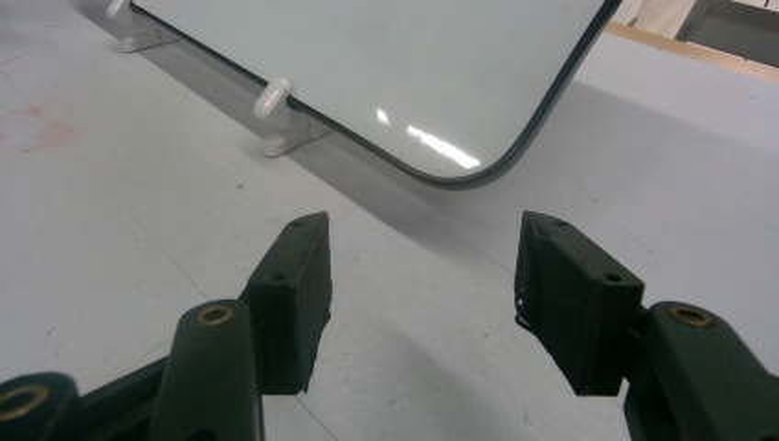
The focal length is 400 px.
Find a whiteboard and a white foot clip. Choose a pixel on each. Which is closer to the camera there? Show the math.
Whiteboard: pixel (434, 76), depth ~ 16.6 cm
White foot clip: pixel (302, 129), depth ~ 21.2 cm
Comparison: 16.6 < 21.2
Closer to the camera: whiteboard
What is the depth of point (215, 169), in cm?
20.2
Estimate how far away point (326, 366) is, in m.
0.136
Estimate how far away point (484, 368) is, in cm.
13.8
